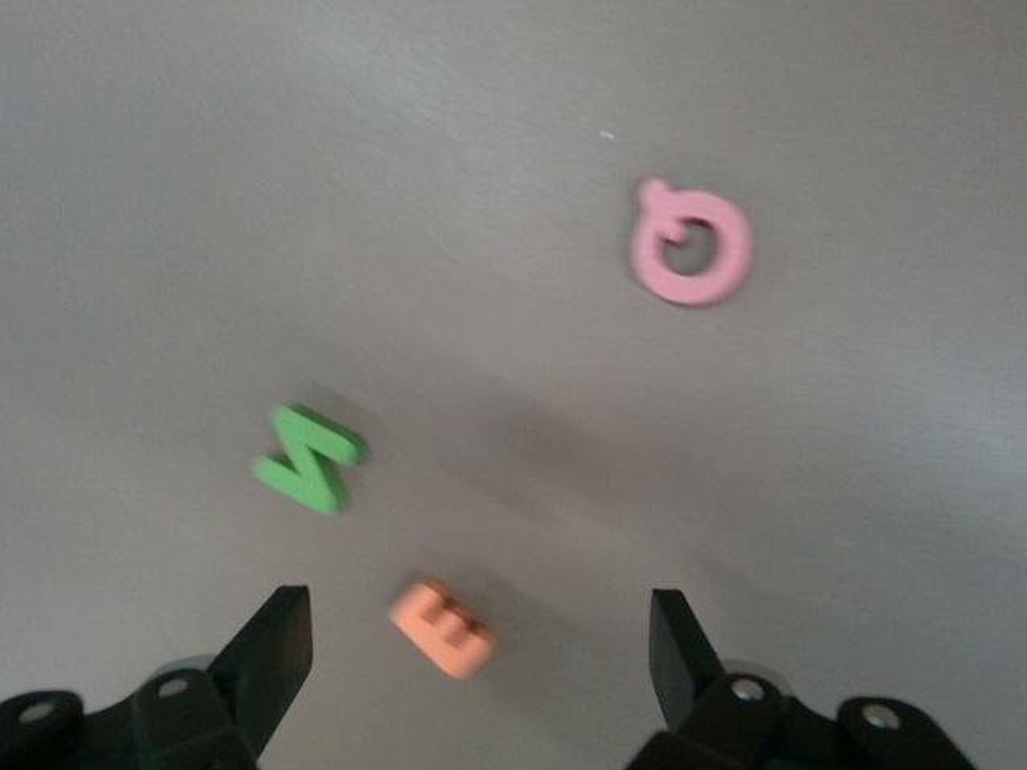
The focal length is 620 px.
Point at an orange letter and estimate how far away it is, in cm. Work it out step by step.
Position in the image: (442, 628)
Opposite edges: (406, 591), (480, 665)
Apparent size = √((480 - 406)² + (665 - 591)²) = 105 px
Real size ≈ 3.7 cm
Depth = focal length × real size / apparent size = 620 × 3.7 / 105 = 21.8 cm
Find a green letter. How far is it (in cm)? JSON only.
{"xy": [310, 456], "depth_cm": 21.6}
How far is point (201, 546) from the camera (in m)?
0.24
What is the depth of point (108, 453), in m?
0.24
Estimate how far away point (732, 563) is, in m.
0.20
